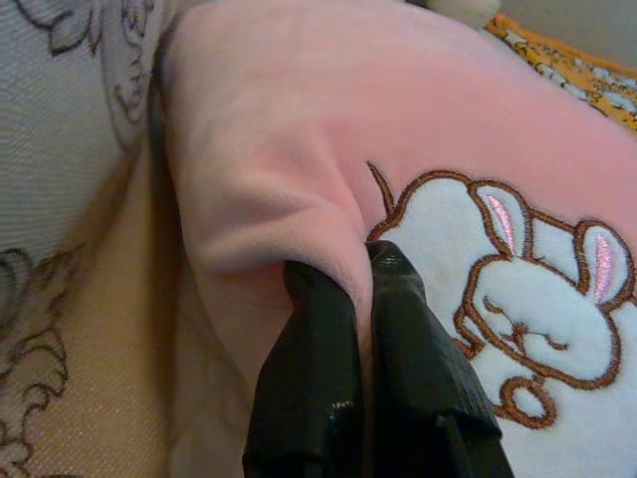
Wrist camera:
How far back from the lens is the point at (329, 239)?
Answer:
Maybe 8.3 cm.
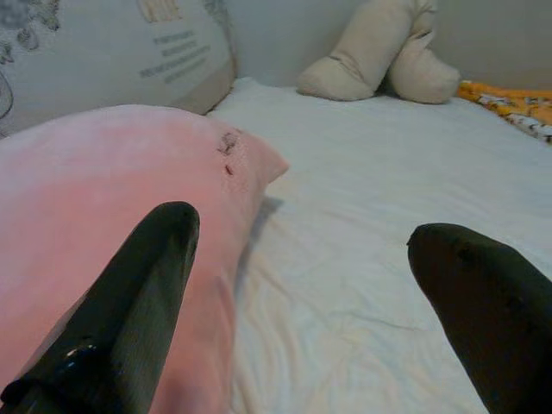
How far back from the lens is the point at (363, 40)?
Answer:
Maybe 100.6 cm.
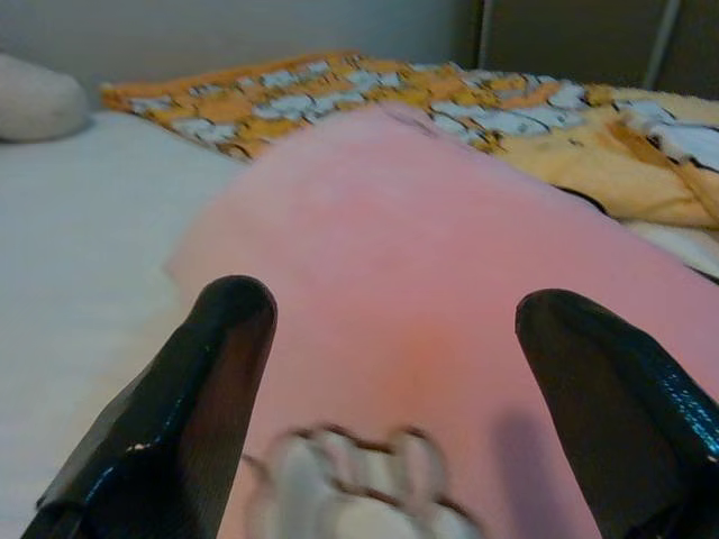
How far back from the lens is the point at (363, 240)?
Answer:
Maybe 21.5 cm.
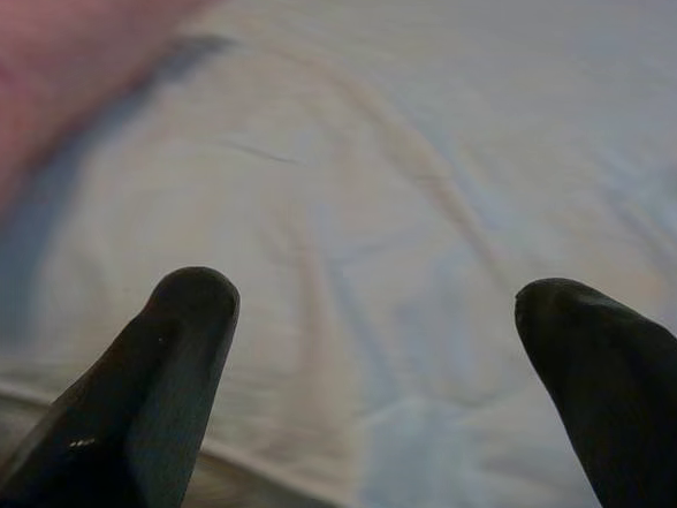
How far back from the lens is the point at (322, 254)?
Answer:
Maybe 31.6 cm.
